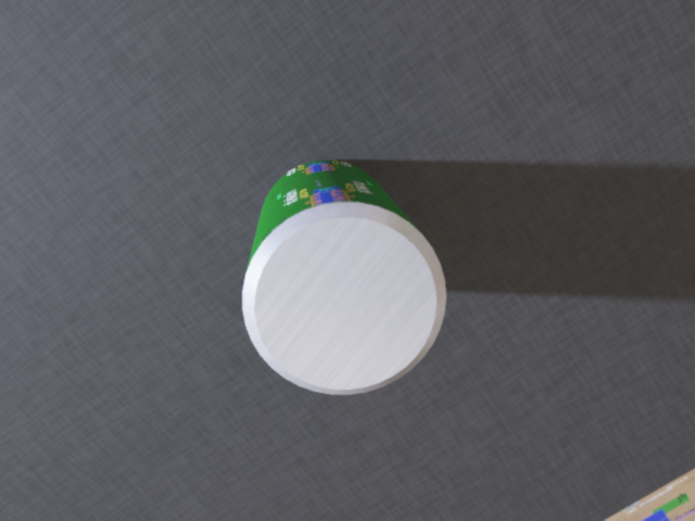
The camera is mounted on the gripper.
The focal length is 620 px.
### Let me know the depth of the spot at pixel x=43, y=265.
That's 30.7 centimetres.

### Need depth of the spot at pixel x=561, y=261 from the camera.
I'd estimate 33.0 centimetres.

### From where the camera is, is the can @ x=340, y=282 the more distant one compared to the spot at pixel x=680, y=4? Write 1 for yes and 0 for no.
0

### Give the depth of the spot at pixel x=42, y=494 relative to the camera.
Around 34.2 centimetres.

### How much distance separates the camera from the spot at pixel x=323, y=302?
Around 19.6 centimetres.

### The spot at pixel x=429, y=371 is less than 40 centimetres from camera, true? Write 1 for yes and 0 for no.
1

